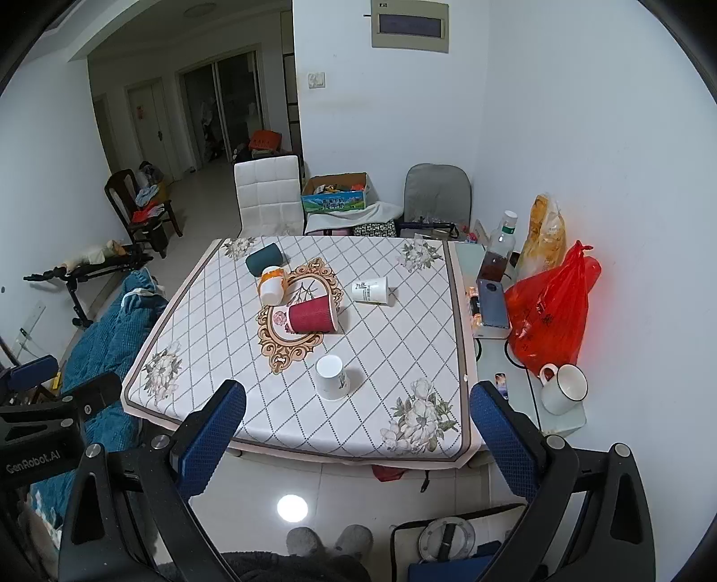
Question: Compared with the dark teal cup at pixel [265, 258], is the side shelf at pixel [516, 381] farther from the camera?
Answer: Nope.

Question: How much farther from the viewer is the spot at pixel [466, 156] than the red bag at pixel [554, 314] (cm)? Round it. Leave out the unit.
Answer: 82

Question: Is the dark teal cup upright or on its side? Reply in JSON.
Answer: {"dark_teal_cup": "on its side"}

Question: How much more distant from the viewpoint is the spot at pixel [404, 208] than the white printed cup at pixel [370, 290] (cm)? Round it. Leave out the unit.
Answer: 84

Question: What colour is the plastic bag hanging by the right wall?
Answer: Bright red

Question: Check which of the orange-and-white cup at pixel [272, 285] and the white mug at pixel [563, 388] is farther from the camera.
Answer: orange-and-white cup

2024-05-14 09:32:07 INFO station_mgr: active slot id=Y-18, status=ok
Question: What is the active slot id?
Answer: Y-18

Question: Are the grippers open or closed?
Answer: Open

